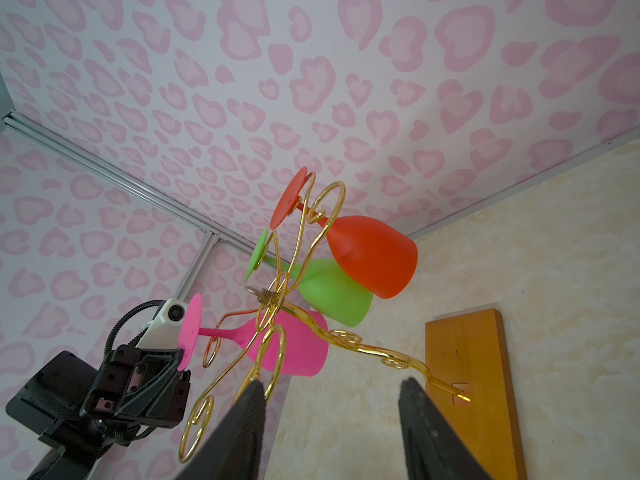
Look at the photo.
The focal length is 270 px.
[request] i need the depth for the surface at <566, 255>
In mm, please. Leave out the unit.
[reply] 346
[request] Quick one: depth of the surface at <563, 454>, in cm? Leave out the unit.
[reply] 26.7
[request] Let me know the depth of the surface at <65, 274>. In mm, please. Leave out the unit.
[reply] 702
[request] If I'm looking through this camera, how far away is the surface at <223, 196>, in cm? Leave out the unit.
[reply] 78.2
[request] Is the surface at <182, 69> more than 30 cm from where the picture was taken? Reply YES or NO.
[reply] YES.
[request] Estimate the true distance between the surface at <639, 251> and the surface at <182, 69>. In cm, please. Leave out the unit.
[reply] 71.7
